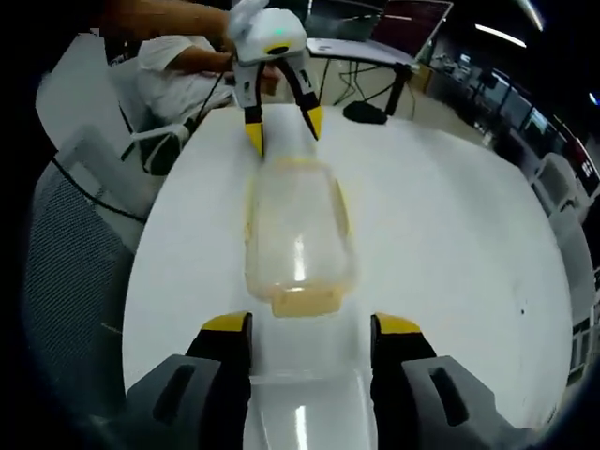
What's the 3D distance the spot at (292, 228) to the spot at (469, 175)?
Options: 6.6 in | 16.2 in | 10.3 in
16.2 in
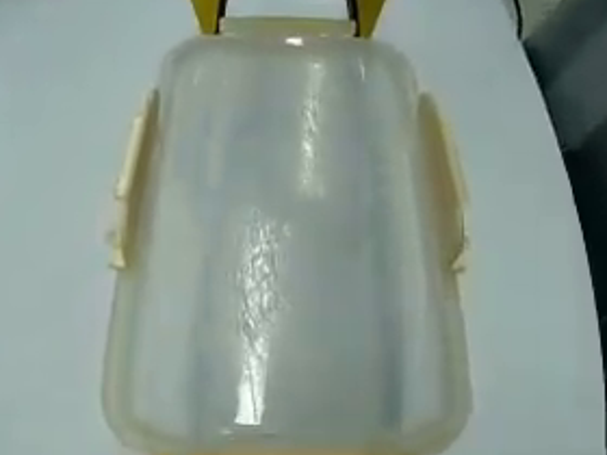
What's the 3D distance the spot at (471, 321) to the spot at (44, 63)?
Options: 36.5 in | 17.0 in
17.0 in
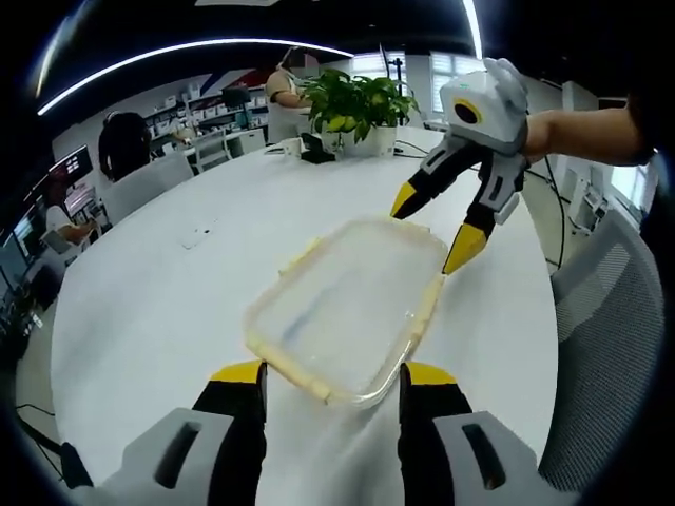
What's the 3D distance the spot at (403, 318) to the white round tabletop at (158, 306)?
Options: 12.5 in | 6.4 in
12.5 in
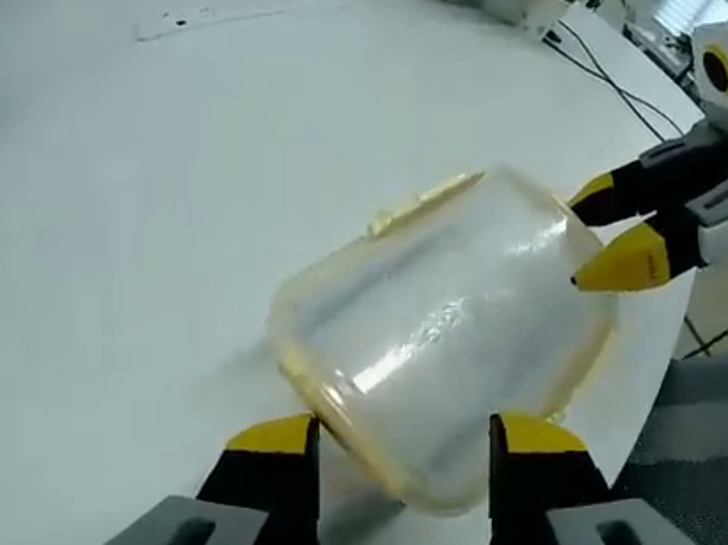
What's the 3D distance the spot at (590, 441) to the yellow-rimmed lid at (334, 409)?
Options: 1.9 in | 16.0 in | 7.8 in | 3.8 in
7.8 in
